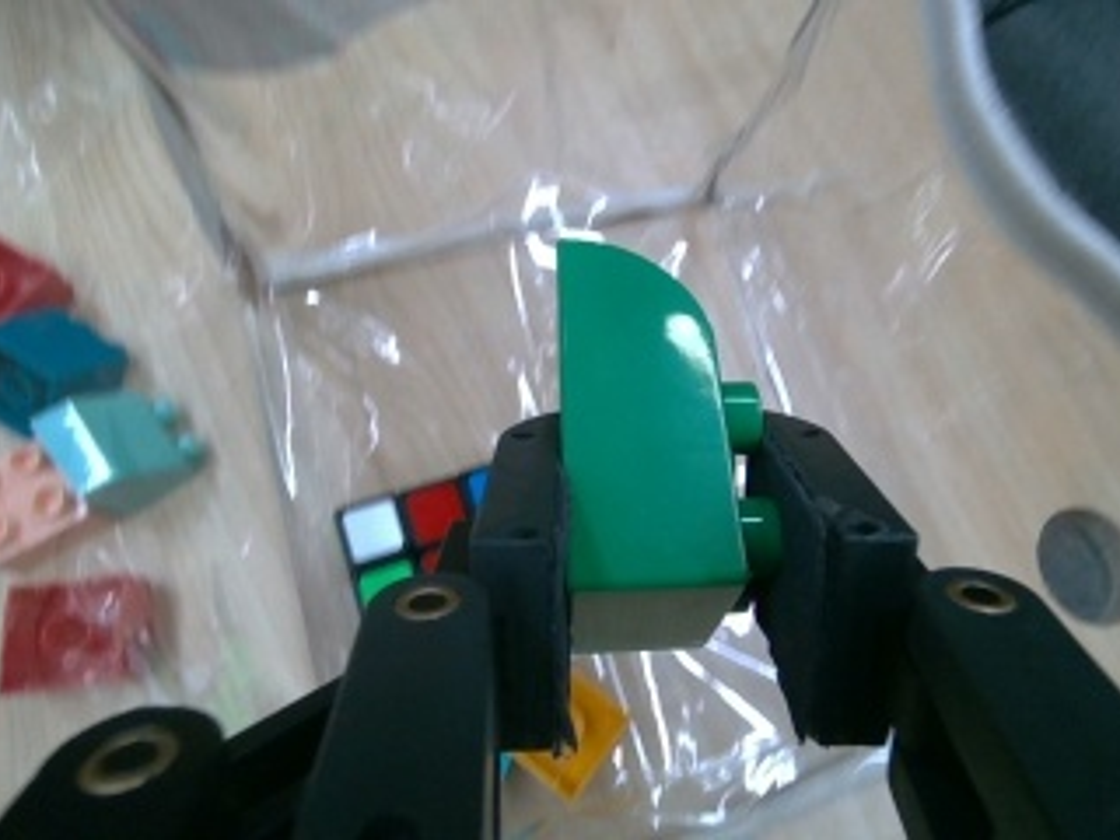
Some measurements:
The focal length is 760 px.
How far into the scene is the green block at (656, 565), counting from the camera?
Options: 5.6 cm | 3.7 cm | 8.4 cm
8.4 cm
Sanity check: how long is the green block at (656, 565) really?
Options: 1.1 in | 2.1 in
2.1 in
